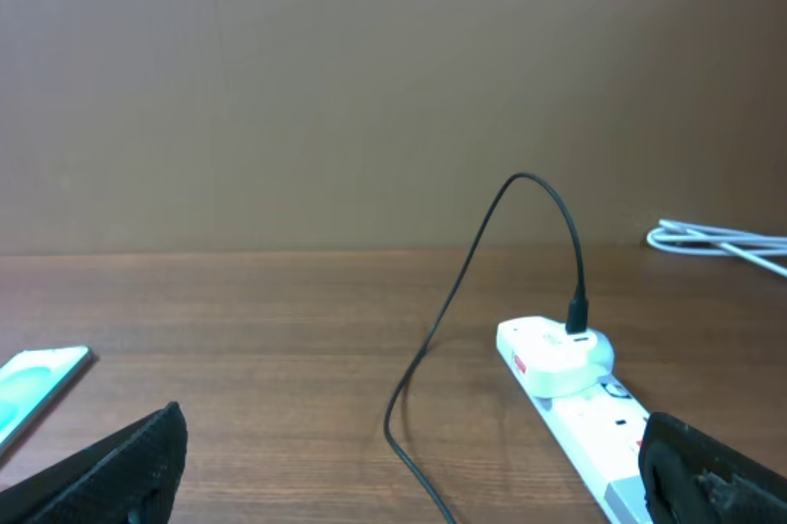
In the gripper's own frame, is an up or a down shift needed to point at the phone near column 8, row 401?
down
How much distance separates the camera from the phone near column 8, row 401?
36.9 cm
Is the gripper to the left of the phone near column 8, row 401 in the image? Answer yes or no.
no
